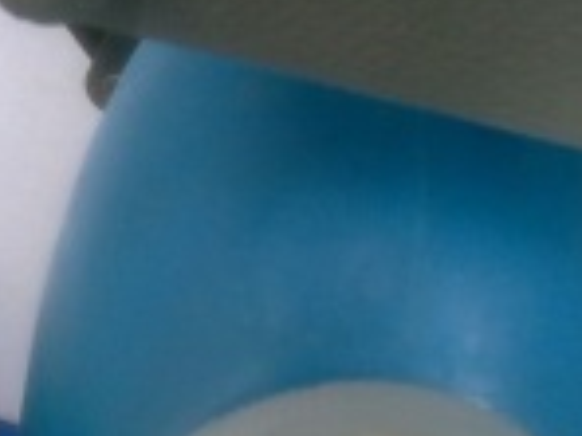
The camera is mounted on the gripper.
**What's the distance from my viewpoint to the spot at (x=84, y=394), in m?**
Around 0.078 m

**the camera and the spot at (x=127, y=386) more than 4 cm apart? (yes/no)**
Yes

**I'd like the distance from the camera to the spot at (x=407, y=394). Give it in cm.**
Around 6.4 cm

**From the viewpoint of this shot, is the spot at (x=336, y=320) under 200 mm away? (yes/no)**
Yes

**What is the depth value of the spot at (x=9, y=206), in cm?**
Around 35.2 cm

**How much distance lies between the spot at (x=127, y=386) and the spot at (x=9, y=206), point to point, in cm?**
Around 29.7 cm

